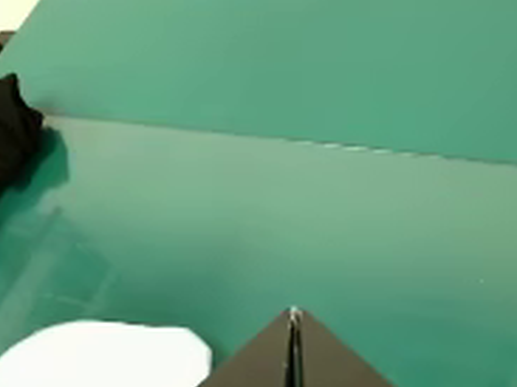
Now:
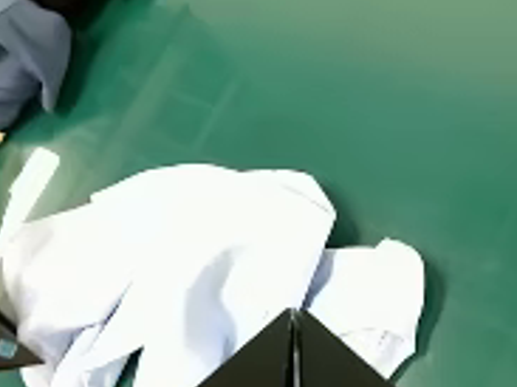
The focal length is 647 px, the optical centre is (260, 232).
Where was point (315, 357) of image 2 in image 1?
on the gripper
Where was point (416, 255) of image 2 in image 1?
hidden
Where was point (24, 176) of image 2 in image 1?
out of view
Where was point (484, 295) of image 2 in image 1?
out of view
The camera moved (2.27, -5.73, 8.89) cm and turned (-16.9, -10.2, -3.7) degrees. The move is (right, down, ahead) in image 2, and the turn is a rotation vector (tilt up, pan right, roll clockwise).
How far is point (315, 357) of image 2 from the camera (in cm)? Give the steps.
In image 1: it moves with the camera, so can't triangulate
Depth ≈ 13.9 cm
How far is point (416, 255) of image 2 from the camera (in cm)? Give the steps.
In image 1: hidden, so can't triangulate
Depth ≈ 49.8 cm
